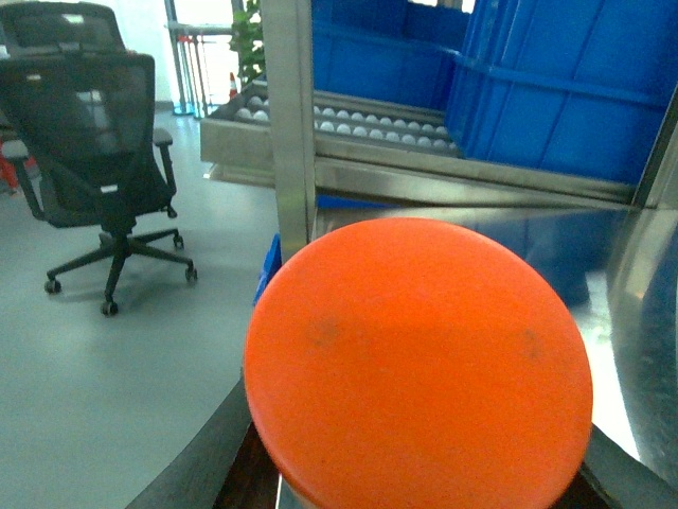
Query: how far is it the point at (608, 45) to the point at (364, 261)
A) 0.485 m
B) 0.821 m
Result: B
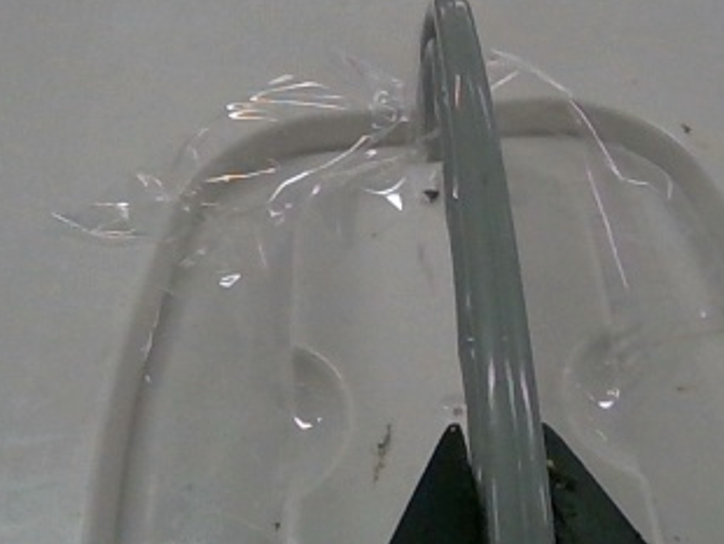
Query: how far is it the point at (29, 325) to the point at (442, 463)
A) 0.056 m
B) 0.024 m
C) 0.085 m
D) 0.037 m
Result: C
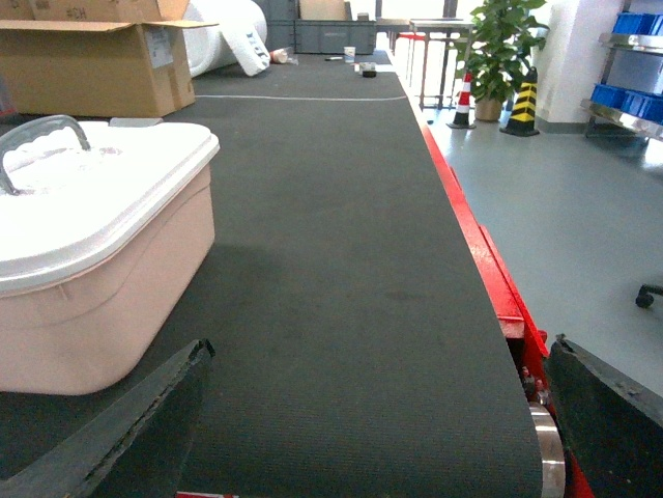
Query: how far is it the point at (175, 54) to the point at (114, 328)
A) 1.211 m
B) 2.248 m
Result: A
